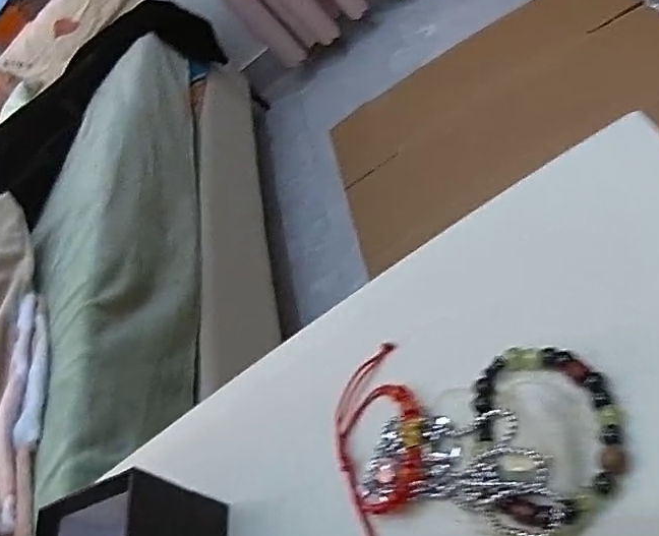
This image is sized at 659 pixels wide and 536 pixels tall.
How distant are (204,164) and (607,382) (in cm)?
92.9

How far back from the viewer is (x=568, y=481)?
0.181m

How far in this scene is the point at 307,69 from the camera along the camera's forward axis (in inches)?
65.43

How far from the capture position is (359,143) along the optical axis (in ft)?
4.167

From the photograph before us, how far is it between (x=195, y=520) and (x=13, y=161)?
1.020 meters

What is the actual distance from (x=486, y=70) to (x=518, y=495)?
1.080 meters

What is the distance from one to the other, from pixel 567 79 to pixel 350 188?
449mm

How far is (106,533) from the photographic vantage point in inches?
12.68

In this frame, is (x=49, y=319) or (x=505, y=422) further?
(x=49, y=319)

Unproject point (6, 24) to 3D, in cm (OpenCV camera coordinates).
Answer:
(-105.4, -82.0, 172.1)

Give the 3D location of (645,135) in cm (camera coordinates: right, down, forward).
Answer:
(13.2, -6.3, 24.4)

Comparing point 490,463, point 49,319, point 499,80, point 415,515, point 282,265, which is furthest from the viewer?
point 282,265

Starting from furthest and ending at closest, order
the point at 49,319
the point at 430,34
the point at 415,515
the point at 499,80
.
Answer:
the point at 430,34, the point at 499,80, the point at 49,319, the point at 415,515

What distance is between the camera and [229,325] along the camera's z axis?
0.796 m

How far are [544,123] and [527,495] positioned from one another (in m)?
0.871

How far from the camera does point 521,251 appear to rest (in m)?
0.255

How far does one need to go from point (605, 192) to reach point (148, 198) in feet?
2.262

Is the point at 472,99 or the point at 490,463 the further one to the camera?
the point at 472,99

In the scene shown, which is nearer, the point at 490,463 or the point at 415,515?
the point at 490,463

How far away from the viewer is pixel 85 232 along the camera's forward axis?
0.719m

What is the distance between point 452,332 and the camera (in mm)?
257

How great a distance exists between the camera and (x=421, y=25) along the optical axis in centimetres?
142.1

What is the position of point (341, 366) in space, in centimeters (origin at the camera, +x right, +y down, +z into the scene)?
(0.5, 4.6, 29.0)
